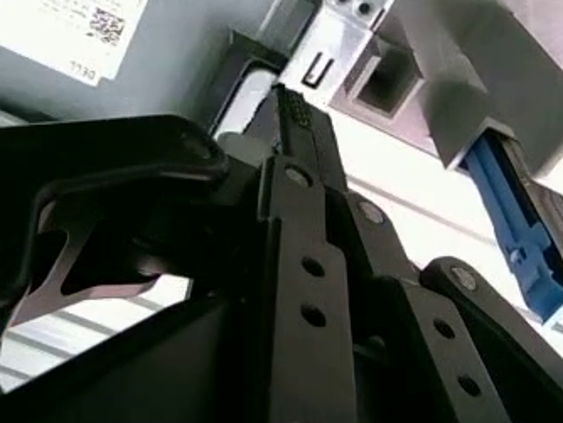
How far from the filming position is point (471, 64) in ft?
1.21

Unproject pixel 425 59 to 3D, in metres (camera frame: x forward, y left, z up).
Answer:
(0.368, -0.079, 0.084)

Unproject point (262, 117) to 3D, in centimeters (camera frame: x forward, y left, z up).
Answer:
(15.6, 0.5, 2.2)

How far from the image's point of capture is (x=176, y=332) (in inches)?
3.23

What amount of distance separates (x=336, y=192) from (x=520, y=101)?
7.48 inches

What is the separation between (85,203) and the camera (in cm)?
9.5

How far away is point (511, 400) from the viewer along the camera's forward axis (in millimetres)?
104

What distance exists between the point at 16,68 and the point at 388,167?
25.8cm

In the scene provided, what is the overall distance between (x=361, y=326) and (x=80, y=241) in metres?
0.04

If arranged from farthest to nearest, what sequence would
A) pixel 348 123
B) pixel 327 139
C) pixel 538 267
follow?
pixel 348 123, pixel 538 267, pixel 327 139

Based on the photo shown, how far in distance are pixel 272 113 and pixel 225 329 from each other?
7.5 centimetres

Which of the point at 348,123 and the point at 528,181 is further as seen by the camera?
the point at 348,123

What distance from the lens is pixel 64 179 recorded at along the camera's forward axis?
0.09 metres

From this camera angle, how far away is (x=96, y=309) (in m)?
0.46

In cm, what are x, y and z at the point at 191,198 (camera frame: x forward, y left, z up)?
(11.2, 1.5, 0.2)

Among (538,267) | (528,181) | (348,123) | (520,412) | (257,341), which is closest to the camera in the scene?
(257,341)

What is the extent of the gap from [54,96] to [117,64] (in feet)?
0.08

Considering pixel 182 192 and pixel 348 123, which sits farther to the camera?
pixel 348 123

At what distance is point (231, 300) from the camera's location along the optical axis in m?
0.09

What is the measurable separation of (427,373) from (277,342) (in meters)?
0.02

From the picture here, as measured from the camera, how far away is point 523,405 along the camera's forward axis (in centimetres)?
10.3

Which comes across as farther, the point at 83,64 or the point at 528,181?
the point at 528,181

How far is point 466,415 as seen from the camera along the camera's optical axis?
80 millimetres
